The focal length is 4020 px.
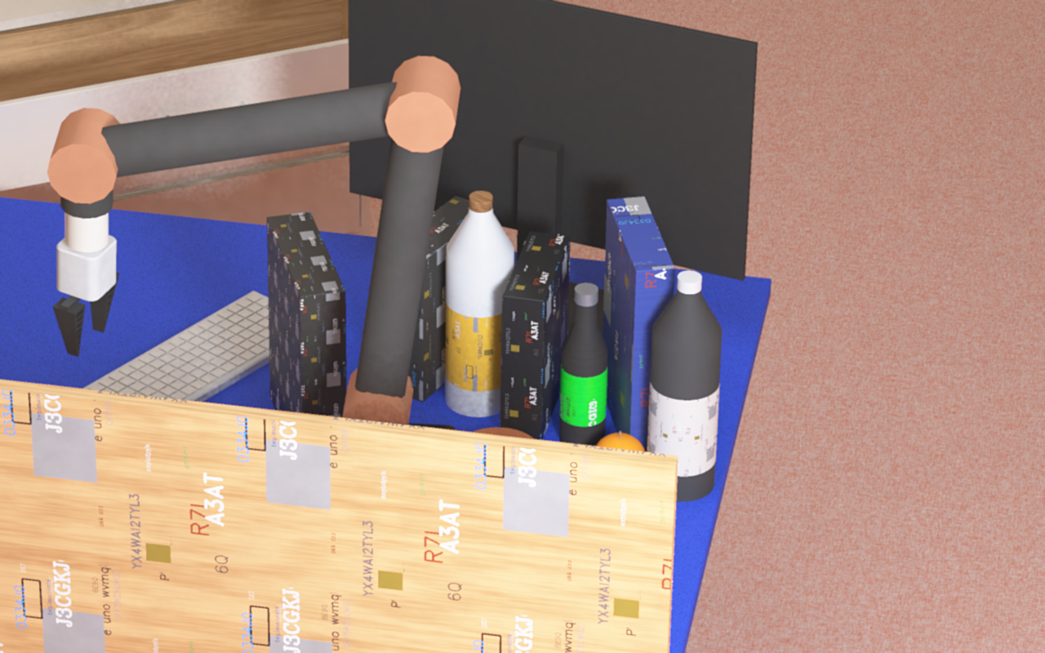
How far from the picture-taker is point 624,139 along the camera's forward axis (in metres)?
5.33

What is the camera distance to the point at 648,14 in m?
7.81

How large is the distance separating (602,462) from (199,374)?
1031mm

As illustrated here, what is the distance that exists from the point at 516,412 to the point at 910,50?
2.65 m

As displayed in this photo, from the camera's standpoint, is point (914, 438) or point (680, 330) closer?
point (680, 330)

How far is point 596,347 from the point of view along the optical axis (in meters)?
5.17

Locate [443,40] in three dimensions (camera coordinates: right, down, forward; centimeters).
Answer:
(-10.5, -38.2, 536.4)

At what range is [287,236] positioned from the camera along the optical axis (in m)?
5.16

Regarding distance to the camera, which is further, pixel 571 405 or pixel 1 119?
pixel 1 119

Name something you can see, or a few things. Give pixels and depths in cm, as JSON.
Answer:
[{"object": "monitor", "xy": [576, 119], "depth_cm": 534.4}]

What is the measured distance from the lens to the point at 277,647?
4.69 m

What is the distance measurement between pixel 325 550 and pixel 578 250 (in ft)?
8.18

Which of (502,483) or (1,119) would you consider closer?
(502,483)

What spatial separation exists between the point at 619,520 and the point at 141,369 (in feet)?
3.50

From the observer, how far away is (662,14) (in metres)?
7.81

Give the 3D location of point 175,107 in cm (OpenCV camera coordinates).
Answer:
(-51.2, -32.3, 593.3)

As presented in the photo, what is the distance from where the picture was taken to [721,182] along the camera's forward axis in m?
5.30

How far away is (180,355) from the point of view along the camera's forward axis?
5.40m
